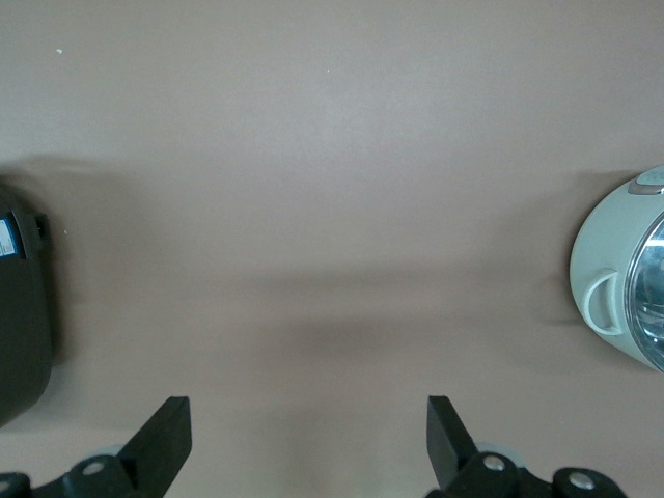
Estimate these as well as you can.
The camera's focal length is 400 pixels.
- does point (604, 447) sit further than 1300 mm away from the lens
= No.
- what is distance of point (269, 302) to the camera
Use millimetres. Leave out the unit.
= 580
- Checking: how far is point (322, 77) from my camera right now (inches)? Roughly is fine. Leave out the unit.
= 20
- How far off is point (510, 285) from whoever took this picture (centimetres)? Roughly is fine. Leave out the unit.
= 55
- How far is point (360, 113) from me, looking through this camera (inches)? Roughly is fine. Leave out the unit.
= 21
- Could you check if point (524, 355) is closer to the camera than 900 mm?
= Yes.
